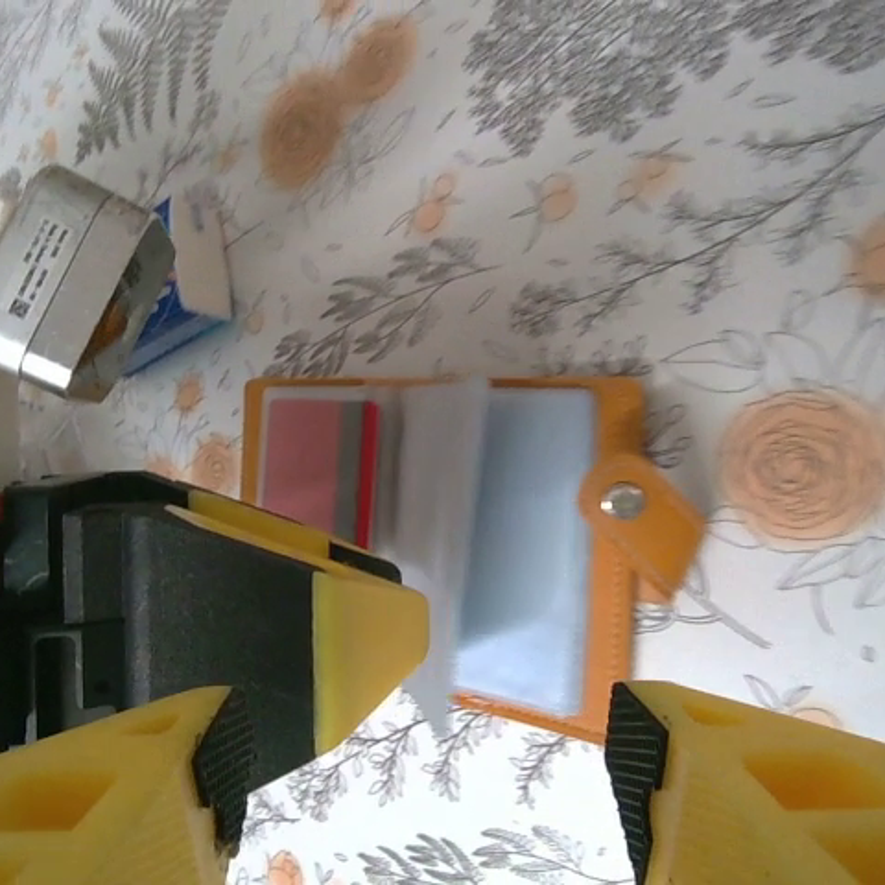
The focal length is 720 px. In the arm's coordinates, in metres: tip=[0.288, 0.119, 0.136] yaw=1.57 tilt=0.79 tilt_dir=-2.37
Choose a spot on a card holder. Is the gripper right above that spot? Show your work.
Card holder: pixel (496, 517)
Where the gripper would land: (692, 605)
Offset right in the picture ≈ -0.054 m
Offset up in the picture ≈ 0.025 m
Picture right, in the arm's axes = (cos(yaw), sin(yaw)) = (cos(1.57), sin(1.57)) = (0.001, 1.000)
Picture up, in the arm's axes = (-sin(yaw), cos(yaw)) = (-1.000, 0.001)
Move = offset right × picture right + offset up × picture up = -0.054 × (0.001, 1.000) + 0.025 × (-1.000, 0.001) = (-0.025, -0.054) m
Target = tip + move = (0.288, 0.119) + (-0.025, -0.054) = (0.263, 0.065) m
Length of the move = √((-0.025)² + (-0.054)²) = 0.060 m
Lined up (within 0.02 m)? 0.060 ≥ 0.02, so no
